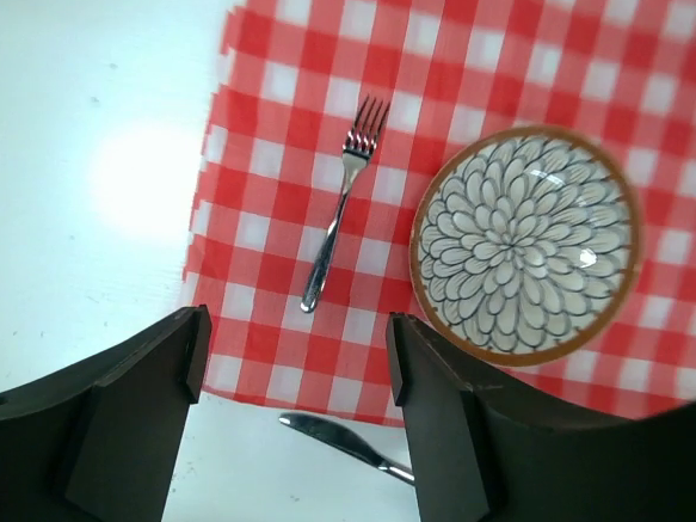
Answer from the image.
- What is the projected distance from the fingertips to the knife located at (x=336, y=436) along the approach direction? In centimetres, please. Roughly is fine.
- About 8 cm along the axis.
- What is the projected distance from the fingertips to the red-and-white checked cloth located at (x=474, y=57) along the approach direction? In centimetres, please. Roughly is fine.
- About 31 cm along the axis.
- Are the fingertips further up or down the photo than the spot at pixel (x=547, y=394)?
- In the photo, the fingertips appear further up.
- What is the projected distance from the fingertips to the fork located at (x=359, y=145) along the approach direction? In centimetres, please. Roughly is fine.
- About 25 cm along the axis.
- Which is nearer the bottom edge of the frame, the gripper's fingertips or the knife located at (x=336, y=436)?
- The knife located at (x=336, y=436) is nearer the bottom of the frame than the gripper's fingertips.
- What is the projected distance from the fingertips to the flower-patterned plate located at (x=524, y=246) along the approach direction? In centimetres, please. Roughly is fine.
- About 20 cm along the axis.
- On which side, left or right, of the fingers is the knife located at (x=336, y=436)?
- I'd say right.
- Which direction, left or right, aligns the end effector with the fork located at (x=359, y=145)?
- For the fork located at (x=359, y=145), it's right.
